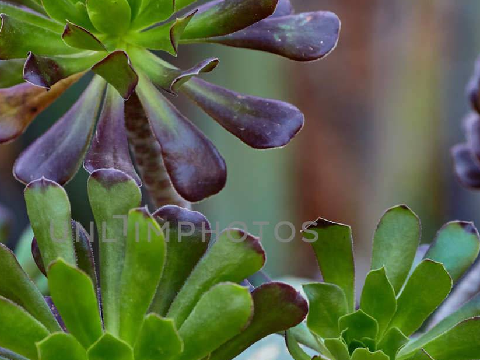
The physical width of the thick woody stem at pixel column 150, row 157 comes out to 0.011 metres.
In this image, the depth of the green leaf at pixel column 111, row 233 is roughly 0.525 metres.
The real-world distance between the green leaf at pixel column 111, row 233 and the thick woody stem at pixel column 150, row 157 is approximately 0.062 metres.
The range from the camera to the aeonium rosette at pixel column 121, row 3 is 0.533 metres.
